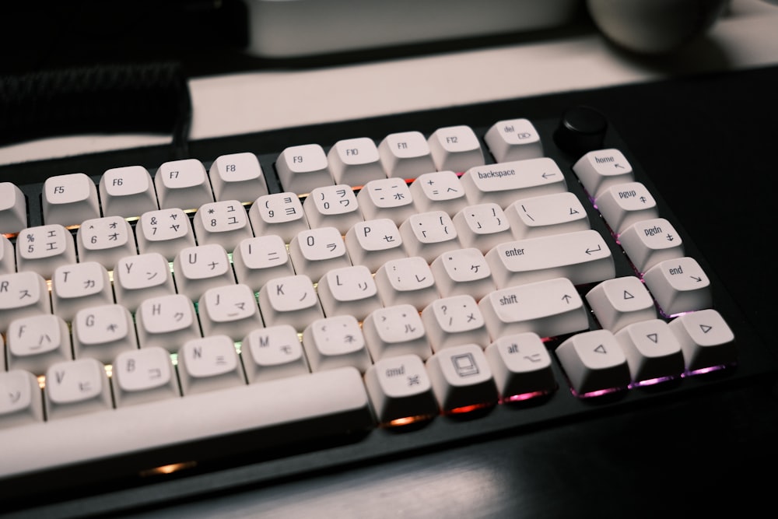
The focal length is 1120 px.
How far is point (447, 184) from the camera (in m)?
0.347
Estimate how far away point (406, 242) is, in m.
0.335
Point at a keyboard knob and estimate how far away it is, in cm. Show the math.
Pixel: (580, 130)
Edge pixels: (555, 142), (606, 119)
Size in the image = sqrt((606 - 555)^2 + (142 - 119)^2) = 56 px
Real size ≈ 1.9 cm
Distance = focal length * real size / size in the image = 1120 * 1.9 / 56 = 38.0 cm
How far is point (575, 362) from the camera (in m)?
0.315
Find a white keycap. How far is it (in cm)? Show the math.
Pixel: (552, 259)
Edge pixels: (488, 262), (611, 256)
Size in the image = sqrt((611 - 488)^2 + (262 - 256)^2) = 123 px
Real size ≈ 3.7 cm
Distance = focal length * real size / size in the image = 1120 * 3.7 / 123 = 33.7 cm
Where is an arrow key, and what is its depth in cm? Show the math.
Pixel: (594, 363)
Edge pixels: (564, 341), (626, 386)
Size in the image = sqrt((626 - 564)^2 + (386 - 341)^2) = 77 px
Real size ≈ 2.1 cm
Distance = focal length * real size / size in the image = 1120 * 2.1 / 77 = 30.5 cm
